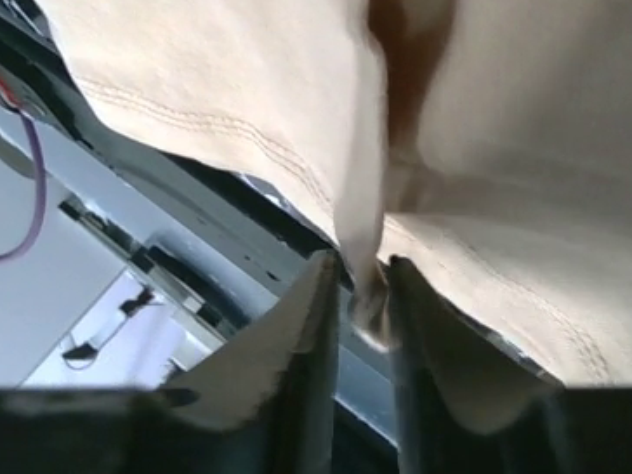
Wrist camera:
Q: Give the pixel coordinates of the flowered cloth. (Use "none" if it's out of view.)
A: none
Q: is the tan cloth at pixel 370,275 closer than 12 inches to the camera
(Use "none" if it's out of view.)
A: Yes.
Q: Not the pixel distance, the real one: how far is the point at 511,110 from the point at 476,441 (inches)?
A: approx 2.2 inches
